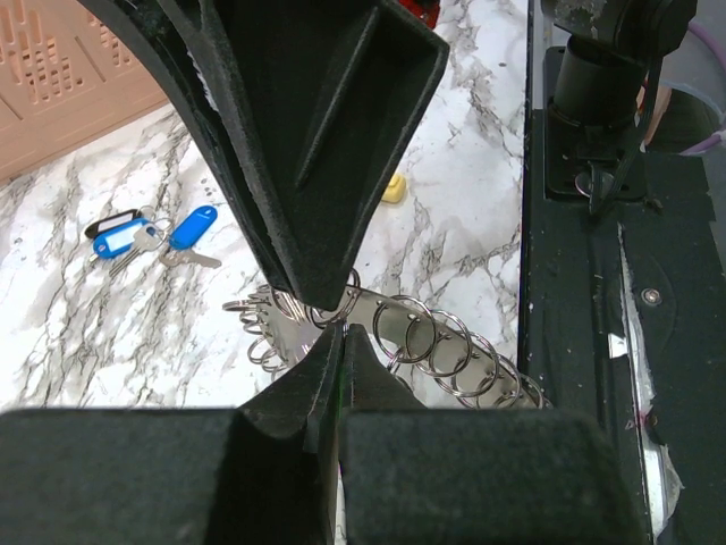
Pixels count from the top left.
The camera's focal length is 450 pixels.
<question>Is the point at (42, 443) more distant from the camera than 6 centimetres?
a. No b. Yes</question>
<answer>a.</answer>
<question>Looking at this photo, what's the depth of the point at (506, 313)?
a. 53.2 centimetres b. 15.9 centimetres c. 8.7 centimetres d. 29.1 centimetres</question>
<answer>d.</answer>
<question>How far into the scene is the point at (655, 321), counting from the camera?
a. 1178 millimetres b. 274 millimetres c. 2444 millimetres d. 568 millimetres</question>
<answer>b.</answer>
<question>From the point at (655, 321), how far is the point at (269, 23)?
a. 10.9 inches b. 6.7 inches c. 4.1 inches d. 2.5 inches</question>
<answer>a.</answer>
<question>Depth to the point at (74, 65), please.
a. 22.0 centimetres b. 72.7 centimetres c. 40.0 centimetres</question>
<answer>c.</answer>
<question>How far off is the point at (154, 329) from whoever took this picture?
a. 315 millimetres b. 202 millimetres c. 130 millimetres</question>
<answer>a.</answer>
